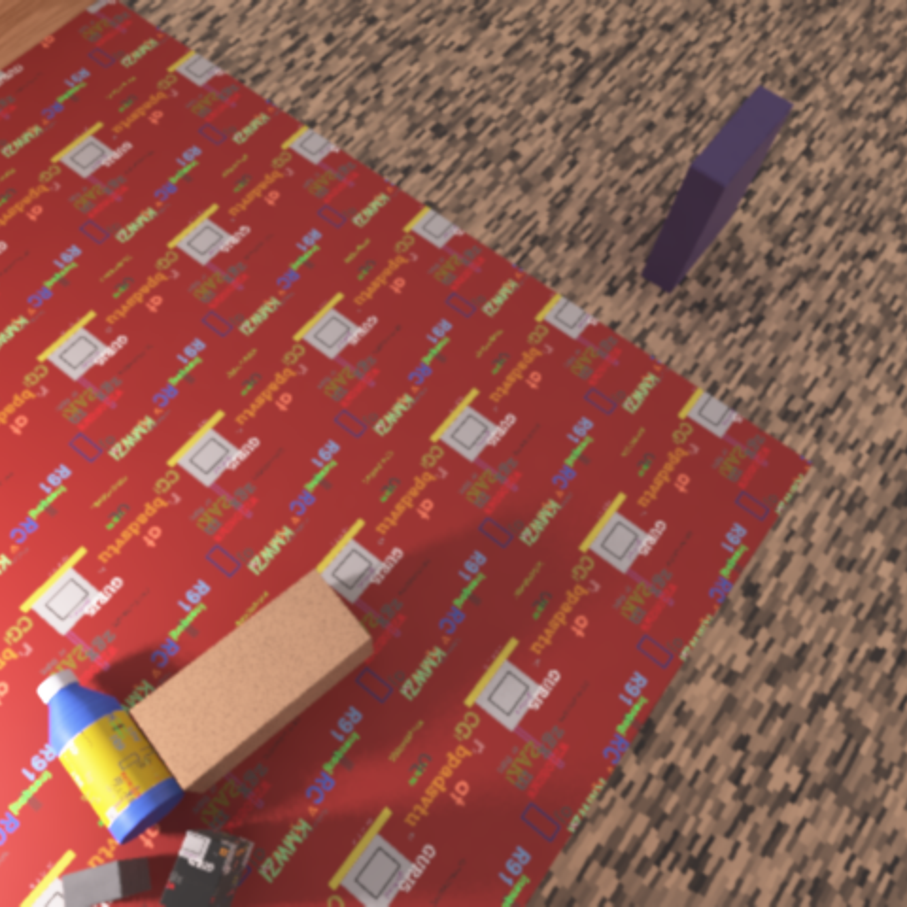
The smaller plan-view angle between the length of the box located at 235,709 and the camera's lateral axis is 40 deg.
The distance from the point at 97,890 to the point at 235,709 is 6.1 inches.
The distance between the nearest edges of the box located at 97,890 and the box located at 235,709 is 2.5 inches.
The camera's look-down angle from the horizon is 66 deg.
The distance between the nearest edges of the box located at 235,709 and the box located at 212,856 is 1.2 inches.
